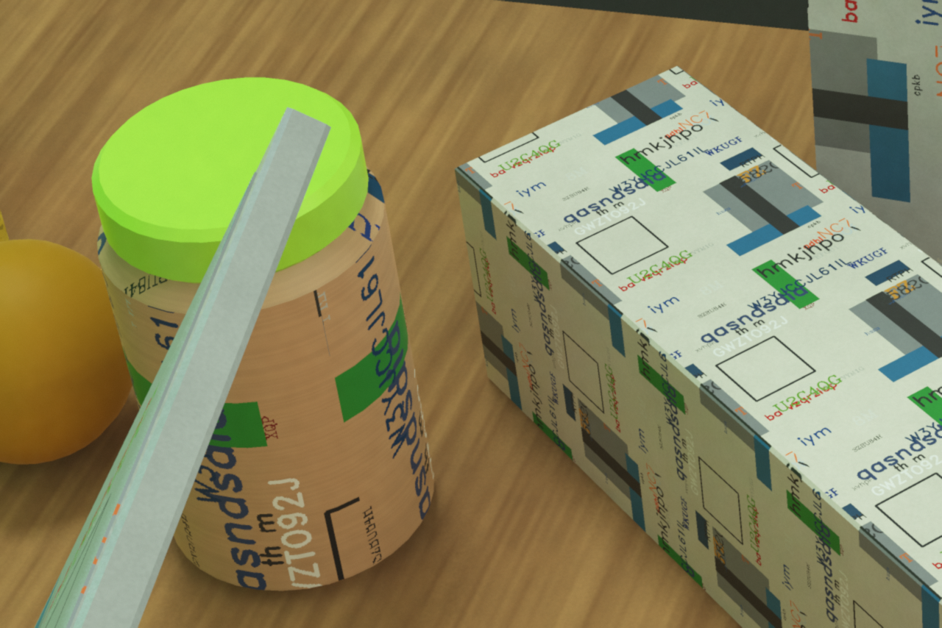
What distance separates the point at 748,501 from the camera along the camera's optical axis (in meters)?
0.589

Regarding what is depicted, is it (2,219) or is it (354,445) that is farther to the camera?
(2,219)

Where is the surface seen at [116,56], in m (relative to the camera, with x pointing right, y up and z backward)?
(-0.109, 0.079, -0.841)

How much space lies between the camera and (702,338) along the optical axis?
598 millimetres

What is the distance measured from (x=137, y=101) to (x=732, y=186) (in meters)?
0.246

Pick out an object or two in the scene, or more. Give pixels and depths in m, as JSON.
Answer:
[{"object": "jar", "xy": [313, 354], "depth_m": 0.601}]

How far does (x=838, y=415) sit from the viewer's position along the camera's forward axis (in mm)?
573

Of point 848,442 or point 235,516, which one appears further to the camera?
point 235,516

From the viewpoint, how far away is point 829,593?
572 mm

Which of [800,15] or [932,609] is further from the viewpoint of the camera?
[800,15]

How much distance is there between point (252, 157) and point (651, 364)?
0.099 meters

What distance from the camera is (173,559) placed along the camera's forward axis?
66.4cm

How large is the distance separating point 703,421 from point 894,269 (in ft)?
0.188

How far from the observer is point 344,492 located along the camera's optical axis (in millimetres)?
628

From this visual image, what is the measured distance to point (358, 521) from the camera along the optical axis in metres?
0.635

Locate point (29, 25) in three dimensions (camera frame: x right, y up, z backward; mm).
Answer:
(-139, 91, -862)

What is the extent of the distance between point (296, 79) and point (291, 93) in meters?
0.205

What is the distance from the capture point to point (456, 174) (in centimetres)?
65.9
